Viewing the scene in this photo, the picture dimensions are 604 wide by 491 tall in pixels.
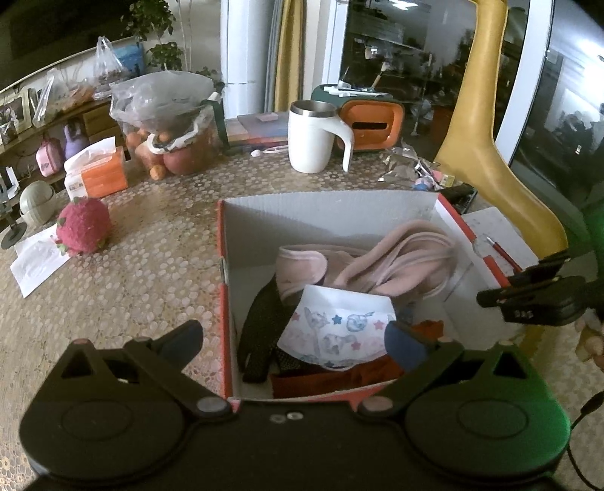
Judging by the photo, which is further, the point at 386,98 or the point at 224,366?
the point at 386,98

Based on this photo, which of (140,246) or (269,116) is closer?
(140,246)

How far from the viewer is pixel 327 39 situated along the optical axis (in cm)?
130.4

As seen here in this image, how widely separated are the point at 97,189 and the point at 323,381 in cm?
53.0

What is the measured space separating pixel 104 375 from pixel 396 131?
2.329 ft

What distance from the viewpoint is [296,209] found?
1.017 ft

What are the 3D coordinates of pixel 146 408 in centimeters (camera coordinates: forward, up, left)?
(5.2, -3.6, 3.5)

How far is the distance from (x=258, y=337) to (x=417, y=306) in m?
0.20

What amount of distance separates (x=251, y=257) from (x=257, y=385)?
0.508 feet

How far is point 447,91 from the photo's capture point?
100.33 inches

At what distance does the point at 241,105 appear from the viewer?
1611mm

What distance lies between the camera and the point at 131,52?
46.04 inches

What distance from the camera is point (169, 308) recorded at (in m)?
0.32

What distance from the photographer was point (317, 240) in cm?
35.0

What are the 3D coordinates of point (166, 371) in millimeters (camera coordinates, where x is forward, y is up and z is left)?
(71, -33, 38)

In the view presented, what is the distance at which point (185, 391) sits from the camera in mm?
63

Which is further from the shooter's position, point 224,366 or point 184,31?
point 184,31

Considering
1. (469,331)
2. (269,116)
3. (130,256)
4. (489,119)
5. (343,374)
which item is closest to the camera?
(343,374)

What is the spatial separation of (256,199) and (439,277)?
0.21 meters

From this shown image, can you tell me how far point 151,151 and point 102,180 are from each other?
0.12 metres

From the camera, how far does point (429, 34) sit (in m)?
2.26

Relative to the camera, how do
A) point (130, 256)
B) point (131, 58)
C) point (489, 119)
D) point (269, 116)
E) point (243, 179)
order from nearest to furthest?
point (130, 256) → point (243, 179) → point (269, 116) → point (489, 119) → point (131, 58)

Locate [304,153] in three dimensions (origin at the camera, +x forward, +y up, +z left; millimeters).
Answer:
(520, 200, -15)
